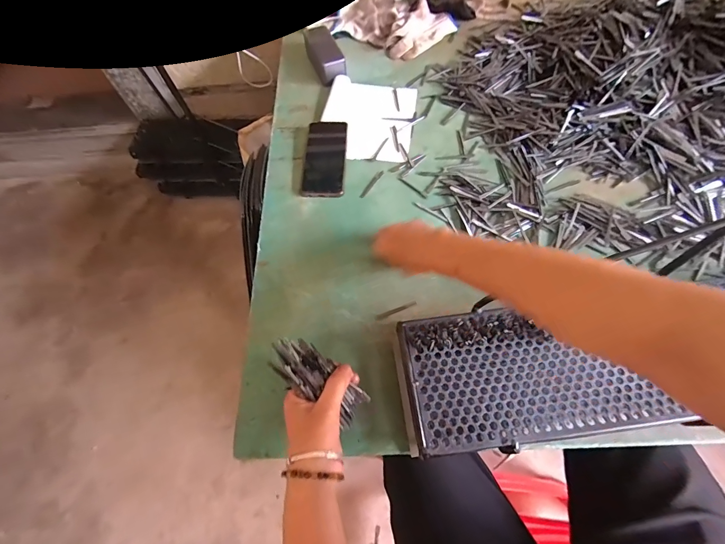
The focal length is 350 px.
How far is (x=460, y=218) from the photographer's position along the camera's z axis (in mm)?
556

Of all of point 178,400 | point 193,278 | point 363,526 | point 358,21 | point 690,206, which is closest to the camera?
point 690,206

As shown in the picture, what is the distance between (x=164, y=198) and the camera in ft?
4.759

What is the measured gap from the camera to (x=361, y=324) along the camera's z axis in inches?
19.08

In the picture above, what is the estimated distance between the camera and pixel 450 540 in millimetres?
428

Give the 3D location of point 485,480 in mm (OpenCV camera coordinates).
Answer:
(167, 285, 472)

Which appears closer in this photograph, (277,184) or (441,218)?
(441,218)

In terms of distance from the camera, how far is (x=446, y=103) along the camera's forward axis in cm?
68.4

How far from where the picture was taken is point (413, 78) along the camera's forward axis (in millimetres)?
729

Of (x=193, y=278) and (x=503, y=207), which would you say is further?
(x=193, y=278)

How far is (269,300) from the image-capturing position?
503 millimetres

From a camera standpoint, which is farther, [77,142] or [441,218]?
[77,142]

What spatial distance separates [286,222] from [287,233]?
0.074 ft

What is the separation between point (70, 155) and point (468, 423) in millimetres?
2088

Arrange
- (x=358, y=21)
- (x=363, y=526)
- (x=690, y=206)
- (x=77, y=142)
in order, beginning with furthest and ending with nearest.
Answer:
1. (x=77, y=142)
2. (x=363, y=526)
3. (x=358, y=21)
4. (x=690, y=206)

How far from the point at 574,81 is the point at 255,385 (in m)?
0.754

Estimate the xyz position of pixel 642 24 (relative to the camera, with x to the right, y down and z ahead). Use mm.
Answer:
(495, -438, 611)

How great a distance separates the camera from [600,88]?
2.019 feet

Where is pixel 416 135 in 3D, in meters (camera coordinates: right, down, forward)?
(0.102, -0.259, 0.654)

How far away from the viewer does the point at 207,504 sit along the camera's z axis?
89.6cm

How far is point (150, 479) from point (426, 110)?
3.814 ft

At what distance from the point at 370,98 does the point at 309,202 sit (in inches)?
10.92

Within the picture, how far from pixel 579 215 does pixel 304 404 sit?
1.625 ft
